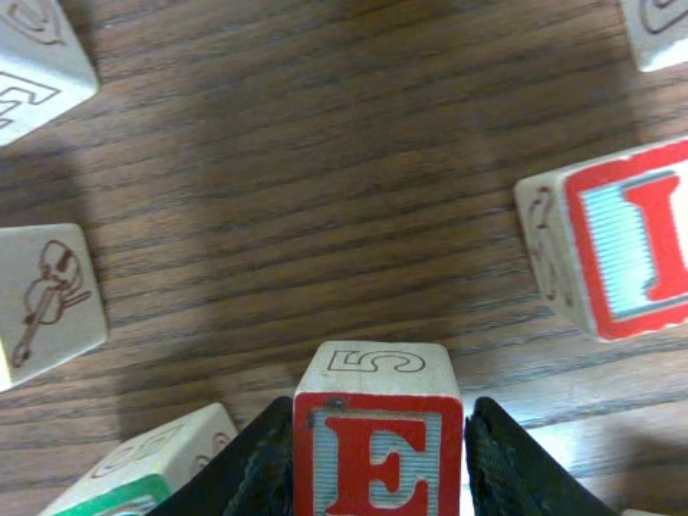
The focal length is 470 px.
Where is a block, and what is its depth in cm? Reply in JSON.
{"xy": [641, 220], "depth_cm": 7.5}
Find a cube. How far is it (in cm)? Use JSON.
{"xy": [9, 308], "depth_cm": 8.6}
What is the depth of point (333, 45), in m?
0.103
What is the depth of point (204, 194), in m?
0.109
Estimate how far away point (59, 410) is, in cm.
11.7
